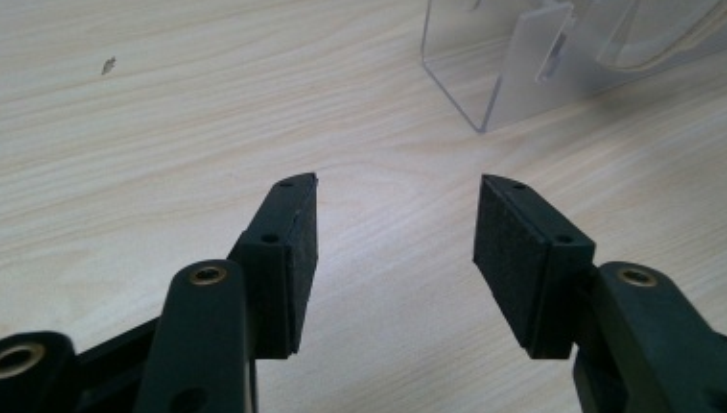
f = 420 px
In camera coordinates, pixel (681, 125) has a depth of 226 mm.
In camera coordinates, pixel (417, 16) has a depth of 278 mm.
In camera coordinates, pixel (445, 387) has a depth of 151 mm.
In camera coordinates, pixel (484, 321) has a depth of 164 mm.
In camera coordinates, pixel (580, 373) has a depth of 76 mm.
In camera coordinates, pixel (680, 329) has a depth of 59 mm.
